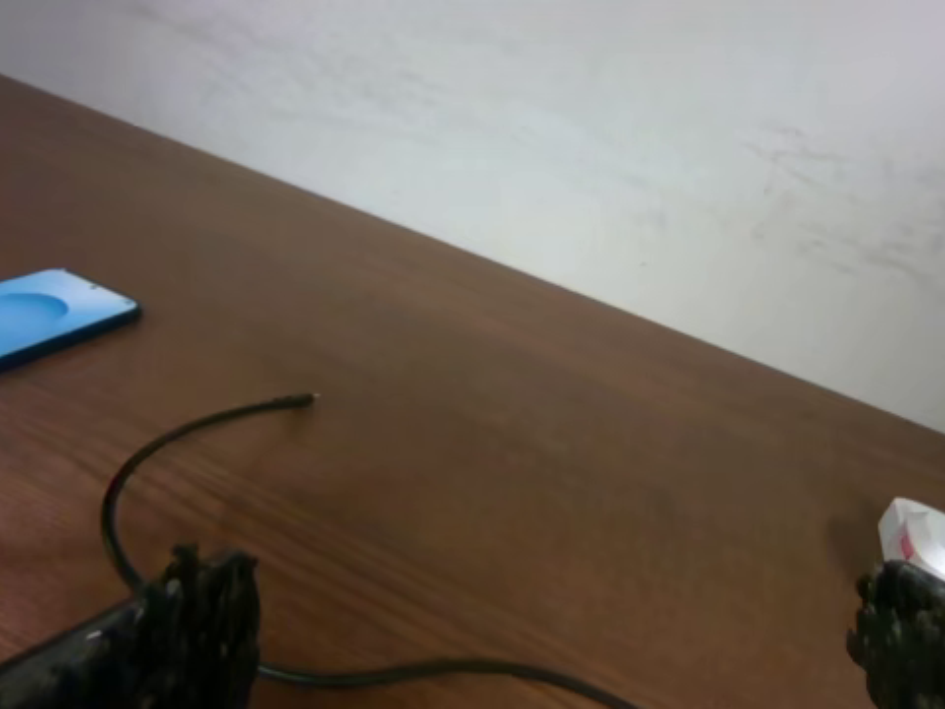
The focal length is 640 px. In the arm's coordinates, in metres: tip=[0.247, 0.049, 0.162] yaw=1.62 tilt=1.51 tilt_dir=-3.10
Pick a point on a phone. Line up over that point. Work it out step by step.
Phone: at (26, 316)
Going straight down, the gripper lands: below the picture
Gap right in the picture ≈ -0.290 m
Gap up in the picture ≈ 0.266 m
Picture right, in the arm's axes = (cos(yaw), sin(yaw)) = (cos(1.62), sin(1.62)) = (-0.049, 0.999)
Picture up, in the arm's axes = (-sin(yaw), cos(yaw)) = (-0.999, -0.049)
Move = gap right × picture right + gap up × picture up = -0.290 × (-0.049, 0.999) + 0.266 × (-0.999, -0.049) = (-0.252, -0.303) m
Target = tip + move = (0.247, 0.049) + (-0.252, -0.303) = (-0.005, -0.254) m
Length of the move = √((-0.252)² + (-0.303)²) = 0.394 m
Lined up before moving (within 0.02 m)? 0.394 ≥ 0.02, so no
